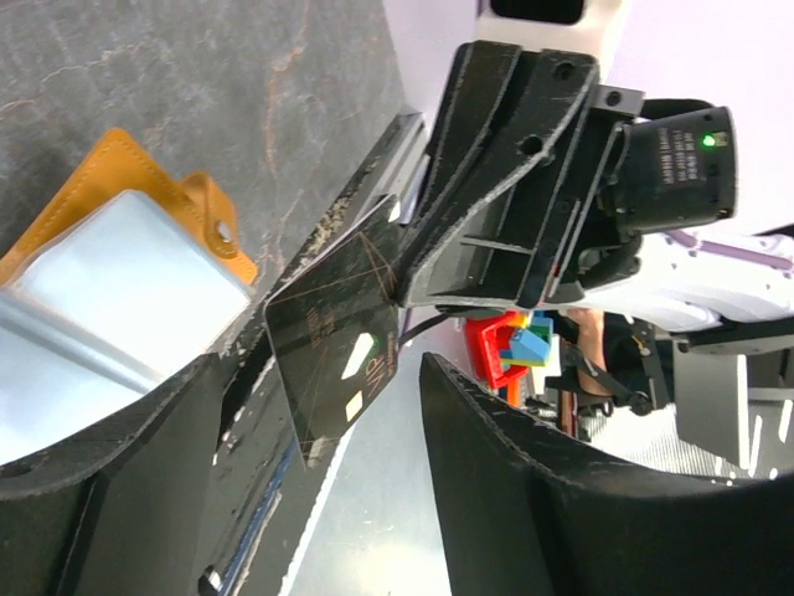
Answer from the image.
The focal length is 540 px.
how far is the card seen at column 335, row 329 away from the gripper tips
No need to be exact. Roughly 11 mm.
